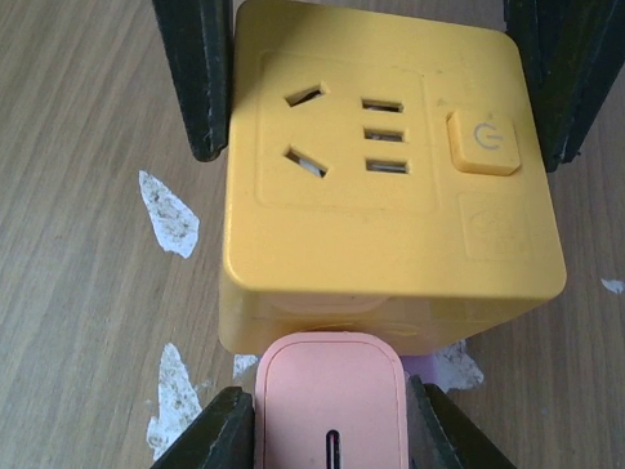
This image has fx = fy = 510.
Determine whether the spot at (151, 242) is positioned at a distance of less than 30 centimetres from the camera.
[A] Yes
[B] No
A
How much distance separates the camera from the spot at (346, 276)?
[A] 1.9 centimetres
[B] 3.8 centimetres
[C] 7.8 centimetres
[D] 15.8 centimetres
C
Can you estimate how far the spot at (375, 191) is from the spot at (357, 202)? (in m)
0.004 metres.
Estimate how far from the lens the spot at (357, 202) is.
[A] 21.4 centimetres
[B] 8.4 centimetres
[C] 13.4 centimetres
B
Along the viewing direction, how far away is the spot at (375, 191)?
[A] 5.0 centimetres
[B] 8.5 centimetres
B
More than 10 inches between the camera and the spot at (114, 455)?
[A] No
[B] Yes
A
